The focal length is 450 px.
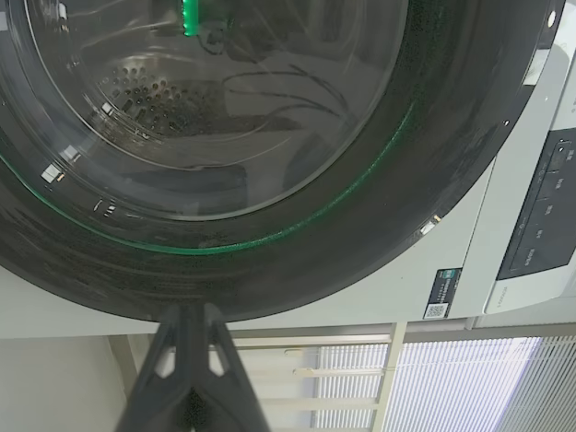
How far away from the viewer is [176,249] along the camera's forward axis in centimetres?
42.3

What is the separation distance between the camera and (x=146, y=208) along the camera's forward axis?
420 millimetres

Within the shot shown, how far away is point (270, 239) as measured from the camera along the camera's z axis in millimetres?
434

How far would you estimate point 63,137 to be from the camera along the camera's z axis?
0.386m

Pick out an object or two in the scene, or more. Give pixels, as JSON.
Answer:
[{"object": "dark control panel", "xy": [563, 198]}, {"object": "steel drum", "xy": [145, 96]}]

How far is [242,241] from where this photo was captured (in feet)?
1.430

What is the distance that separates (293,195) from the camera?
1.410 ft

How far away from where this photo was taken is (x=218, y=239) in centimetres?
43.6
